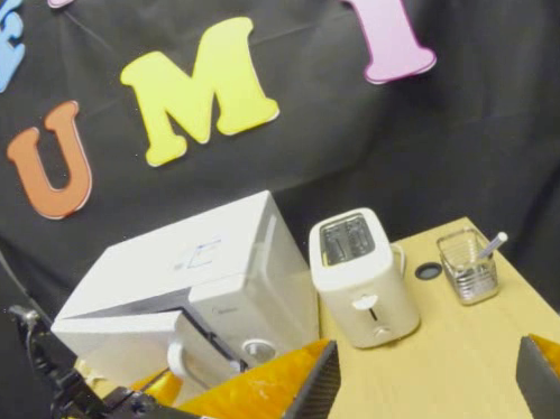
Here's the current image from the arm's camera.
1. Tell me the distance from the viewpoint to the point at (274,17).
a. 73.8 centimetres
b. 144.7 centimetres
a.
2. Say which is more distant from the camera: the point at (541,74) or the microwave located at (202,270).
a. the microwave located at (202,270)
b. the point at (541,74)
b.
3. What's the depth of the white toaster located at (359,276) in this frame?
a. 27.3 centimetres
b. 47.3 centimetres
b.
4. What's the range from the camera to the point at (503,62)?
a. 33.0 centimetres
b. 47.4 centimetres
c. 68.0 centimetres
c.
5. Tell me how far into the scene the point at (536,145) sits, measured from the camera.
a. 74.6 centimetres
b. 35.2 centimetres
a.
